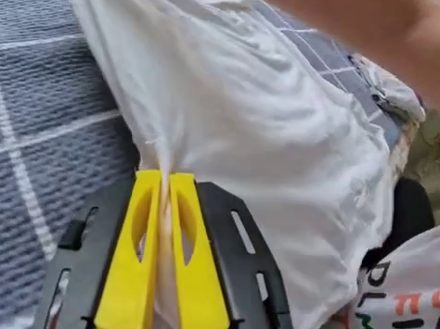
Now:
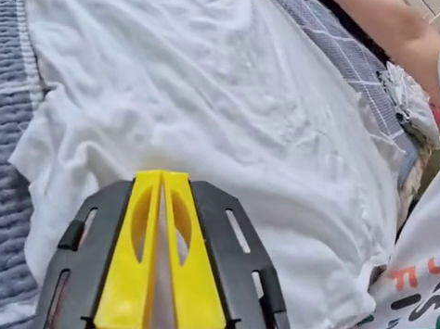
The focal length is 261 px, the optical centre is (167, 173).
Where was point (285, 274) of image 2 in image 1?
hidden
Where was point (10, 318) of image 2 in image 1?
[17, 328]
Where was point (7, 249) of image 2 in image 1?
[9, 278]
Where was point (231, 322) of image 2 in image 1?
on the gripper
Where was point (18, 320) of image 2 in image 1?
out of view
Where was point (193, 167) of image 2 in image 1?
hidden
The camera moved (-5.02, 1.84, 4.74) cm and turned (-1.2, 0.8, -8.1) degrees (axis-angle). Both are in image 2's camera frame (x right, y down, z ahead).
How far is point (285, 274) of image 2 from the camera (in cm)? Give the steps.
Match in image 1: hidden, so can't triangulate
Depth ≈ 22.9 cm
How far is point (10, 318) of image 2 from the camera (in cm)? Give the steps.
Match in image 1: (17, 328)
Lens distortion: too large to triangulate
Depth ≈ 14.0 cm
